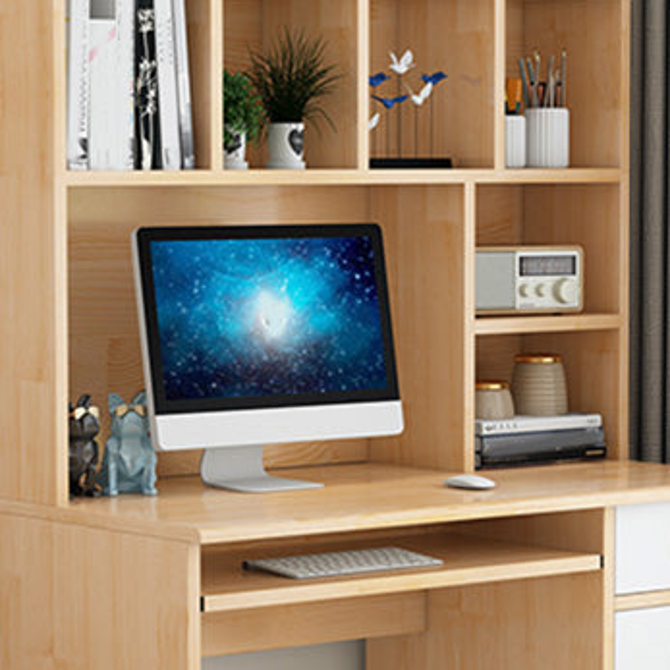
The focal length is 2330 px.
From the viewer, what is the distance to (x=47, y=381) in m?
3.63

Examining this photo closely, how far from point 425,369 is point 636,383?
1.63 ft

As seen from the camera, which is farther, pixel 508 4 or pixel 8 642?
pixel 508 4

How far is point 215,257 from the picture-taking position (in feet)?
12.6

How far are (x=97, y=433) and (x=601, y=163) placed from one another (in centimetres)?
114

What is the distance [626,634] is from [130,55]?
4.07 feet

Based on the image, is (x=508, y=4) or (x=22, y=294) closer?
(x=22, y=294)

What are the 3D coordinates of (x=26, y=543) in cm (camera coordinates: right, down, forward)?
(-49, 33, 368)

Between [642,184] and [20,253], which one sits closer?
[20,253]

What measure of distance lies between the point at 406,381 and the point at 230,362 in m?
0.47

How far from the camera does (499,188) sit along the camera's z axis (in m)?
4.44

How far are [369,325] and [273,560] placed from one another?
55 centimetres

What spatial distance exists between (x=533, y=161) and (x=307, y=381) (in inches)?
25.9

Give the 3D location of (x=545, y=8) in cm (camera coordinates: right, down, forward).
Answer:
(40, -61, 441)

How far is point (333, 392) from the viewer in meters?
3.94

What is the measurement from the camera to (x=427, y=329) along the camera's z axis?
4146mm

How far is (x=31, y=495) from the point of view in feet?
12.1

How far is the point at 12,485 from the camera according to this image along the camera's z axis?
3715 millimetres

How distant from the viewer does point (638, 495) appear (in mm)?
3810

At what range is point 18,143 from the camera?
366cm

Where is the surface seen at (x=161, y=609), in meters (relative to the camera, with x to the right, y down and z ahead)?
(-0.25, 0.40, 3.41)
